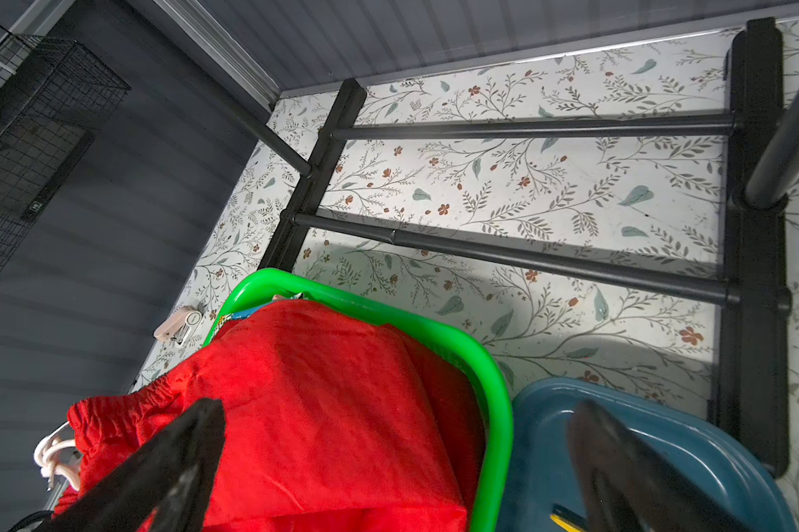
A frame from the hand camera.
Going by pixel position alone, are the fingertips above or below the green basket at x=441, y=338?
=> Below
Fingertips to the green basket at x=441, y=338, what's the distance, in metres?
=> 0.214 m
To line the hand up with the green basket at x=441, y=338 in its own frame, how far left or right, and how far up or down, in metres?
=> 0.033 m to the right; 0.132 m down
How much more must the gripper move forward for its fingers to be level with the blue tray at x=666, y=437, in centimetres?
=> 11.0 cm
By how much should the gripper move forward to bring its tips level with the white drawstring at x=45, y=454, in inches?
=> 3.8 in
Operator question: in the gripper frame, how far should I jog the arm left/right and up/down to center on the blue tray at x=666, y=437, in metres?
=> 0.201 m to the right; 0.172 m down
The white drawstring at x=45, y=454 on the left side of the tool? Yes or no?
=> Yes
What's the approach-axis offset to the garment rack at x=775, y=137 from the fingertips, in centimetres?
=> 17.3 cm
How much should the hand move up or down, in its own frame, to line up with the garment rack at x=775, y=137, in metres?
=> 0.028 m up
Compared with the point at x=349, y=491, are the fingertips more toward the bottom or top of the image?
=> Top
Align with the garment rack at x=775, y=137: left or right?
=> Right
